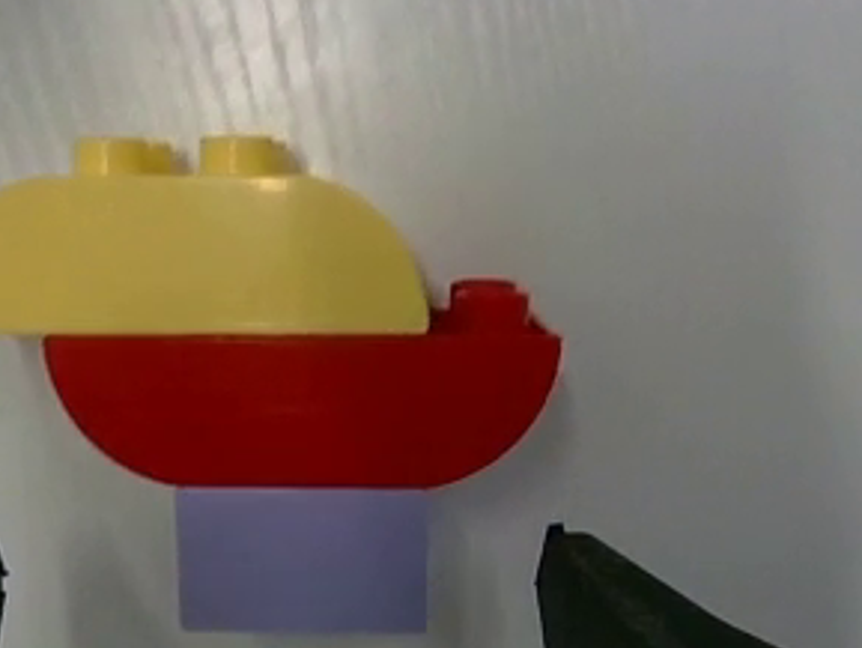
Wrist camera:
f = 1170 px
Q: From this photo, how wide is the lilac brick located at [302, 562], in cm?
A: 1.9
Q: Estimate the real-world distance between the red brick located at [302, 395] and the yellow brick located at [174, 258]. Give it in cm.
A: 2.3
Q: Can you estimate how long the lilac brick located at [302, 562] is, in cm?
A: 3.2
